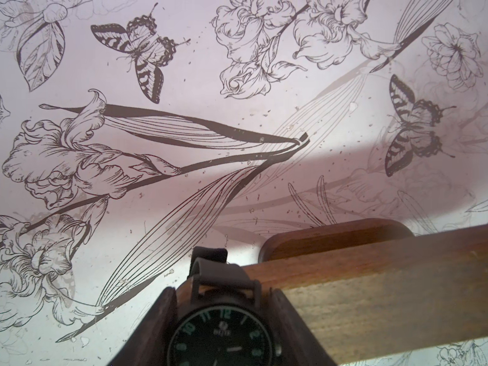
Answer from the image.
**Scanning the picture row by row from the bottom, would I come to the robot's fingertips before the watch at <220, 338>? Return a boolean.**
false

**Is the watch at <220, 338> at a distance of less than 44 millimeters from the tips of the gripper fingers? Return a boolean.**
true

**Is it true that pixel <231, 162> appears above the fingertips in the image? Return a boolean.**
true

